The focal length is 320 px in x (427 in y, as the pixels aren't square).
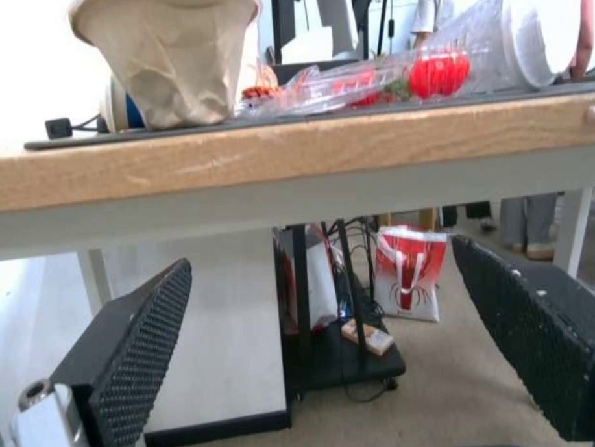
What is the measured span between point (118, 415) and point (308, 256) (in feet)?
3.57

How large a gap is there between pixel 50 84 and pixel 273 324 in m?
0.73

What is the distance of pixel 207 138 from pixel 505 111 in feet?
0.54

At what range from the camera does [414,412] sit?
3.355ft

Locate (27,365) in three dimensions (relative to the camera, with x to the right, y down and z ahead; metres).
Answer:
(-0.759, 0.299, 0.872)

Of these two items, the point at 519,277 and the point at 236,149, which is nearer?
the point at 519,277

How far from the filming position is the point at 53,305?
33.30 inches

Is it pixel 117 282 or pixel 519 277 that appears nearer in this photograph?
pixel 519 277

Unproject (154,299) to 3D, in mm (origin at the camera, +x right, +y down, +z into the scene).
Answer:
(-41, 16, 90)

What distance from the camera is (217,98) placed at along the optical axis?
239 mm

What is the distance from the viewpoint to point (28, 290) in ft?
2.72

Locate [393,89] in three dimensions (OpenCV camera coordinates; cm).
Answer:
(8.6, -8.8, 28.3)

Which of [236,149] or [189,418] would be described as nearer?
[236,149]

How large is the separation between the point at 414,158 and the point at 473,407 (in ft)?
3.58

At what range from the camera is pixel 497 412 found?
1.00m

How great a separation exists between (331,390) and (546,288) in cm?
114.2

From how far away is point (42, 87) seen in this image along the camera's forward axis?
74.1 cm

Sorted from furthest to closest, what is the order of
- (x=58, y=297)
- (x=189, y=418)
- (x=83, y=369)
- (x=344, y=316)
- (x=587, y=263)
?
(x=587, y=263) > (x=344, y=316) > (x=189, y=418) > (x=58, y=297) > (x=83, y=369)

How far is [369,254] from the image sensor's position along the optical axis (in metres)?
1.62

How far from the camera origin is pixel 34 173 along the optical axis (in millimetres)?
163

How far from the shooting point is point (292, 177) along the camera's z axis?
0.17 meters

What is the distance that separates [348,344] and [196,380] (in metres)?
0.56

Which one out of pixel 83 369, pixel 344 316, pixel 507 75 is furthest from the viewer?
pixel 344 316
